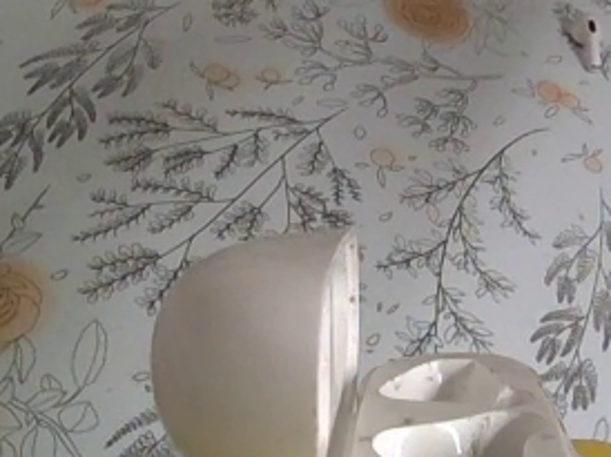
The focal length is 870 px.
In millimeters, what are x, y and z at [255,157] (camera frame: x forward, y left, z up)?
(308, 17, 25)

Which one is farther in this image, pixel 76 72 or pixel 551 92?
pixel 551 92

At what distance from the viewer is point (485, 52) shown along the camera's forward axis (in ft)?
1.220

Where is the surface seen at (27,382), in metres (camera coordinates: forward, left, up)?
(0.244, 0.071, -0.040)

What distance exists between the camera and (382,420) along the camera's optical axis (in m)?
0.076

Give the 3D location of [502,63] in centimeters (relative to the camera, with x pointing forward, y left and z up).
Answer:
(37.0, -8.6, 7.2)

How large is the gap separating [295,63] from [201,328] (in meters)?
0.281

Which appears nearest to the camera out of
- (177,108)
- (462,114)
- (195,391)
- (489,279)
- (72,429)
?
(195,391)

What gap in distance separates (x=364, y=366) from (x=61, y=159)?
0.118 metres

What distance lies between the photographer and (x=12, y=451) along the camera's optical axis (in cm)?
23.2

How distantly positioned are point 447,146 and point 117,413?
0.157 m

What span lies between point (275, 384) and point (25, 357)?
0.196m

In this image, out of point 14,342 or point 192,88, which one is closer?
point 14,342

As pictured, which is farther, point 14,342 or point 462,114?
point 462,114

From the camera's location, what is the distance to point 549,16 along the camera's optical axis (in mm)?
400

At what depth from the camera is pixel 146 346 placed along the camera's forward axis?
0.256 metres

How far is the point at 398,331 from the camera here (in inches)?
10.77

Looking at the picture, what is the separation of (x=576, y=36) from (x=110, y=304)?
247 millimetres

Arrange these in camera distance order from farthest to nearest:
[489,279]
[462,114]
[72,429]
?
1. [462,114]
2. [489,279]
3. [72,429]

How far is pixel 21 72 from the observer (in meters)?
0.312

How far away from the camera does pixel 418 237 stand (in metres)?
0.299

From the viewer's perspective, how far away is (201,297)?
2.88 inches

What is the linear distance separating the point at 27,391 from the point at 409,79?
187 millimetres
